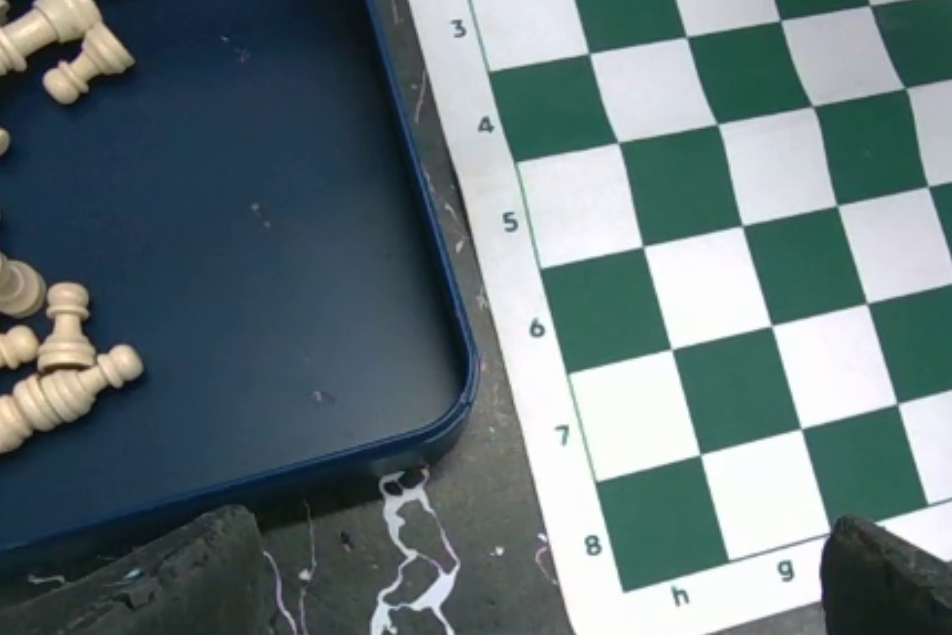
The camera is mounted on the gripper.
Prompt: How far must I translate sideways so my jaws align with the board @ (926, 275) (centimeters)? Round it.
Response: It comes to 14 cm to the right.

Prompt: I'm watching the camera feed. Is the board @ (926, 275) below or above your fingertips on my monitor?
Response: The board @ (926, 275) appears above the fingertips in the picture.

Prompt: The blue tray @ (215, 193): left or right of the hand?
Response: Easy: left.

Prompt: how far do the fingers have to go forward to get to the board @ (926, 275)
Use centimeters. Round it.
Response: Roughly 18 cm ahead of the tips.

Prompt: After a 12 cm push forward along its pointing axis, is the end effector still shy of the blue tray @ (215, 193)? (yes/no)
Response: yes

